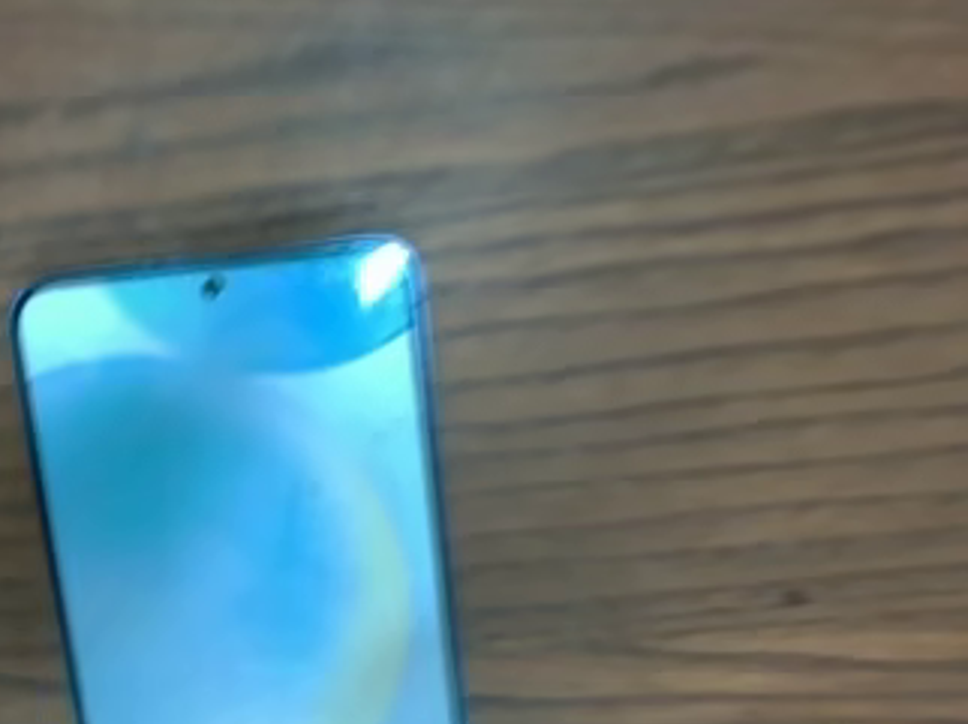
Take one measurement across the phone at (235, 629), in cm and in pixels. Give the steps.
Real size ≈ 7.4 cm
Edge pixels: (67, 647), (450, 607)
Size in pixels = sqrt((450 - 67)^2 + (647 - 607)^2) = 385 px
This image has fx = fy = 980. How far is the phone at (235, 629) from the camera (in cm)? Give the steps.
Depth = focal length * real size / size in pixels = 980 * 7.4 / 385 = 18.8 cm
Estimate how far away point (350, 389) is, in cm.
18.3
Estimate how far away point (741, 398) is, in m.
0.201
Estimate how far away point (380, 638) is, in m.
0.192
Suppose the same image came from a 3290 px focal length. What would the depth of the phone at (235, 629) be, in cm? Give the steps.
Depth = focal length * real size / size in pixels = 3290 * 7.4 / 385 = 63.2 cm
